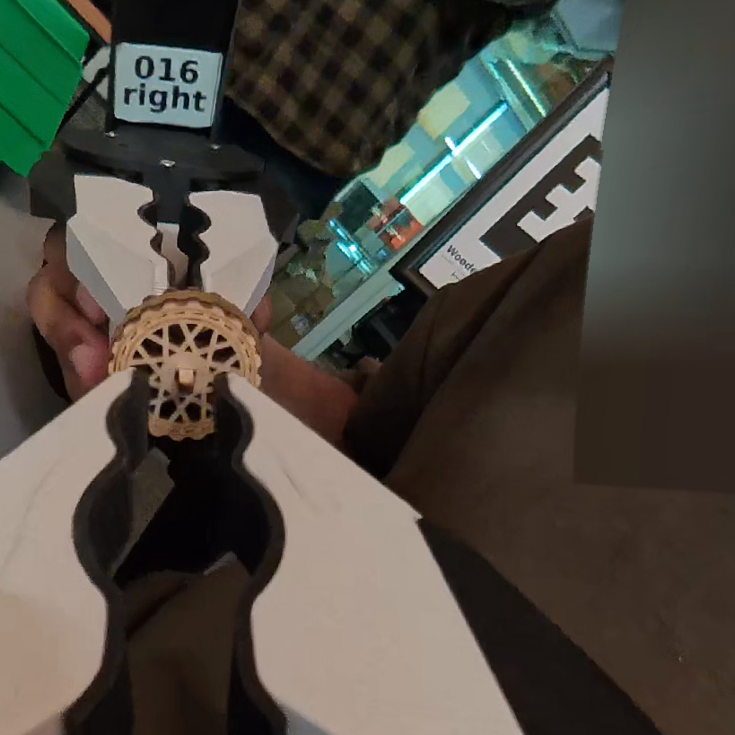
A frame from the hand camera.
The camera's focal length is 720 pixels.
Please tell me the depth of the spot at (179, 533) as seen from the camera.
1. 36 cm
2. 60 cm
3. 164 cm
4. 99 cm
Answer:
1
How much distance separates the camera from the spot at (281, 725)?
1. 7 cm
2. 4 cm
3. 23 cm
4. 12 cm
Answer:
1
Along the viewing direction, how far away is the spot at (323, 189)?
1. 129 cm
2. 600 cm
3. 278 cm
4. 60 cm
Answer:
1
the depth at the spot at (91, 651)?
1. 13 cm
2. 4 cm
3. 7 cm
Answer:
3
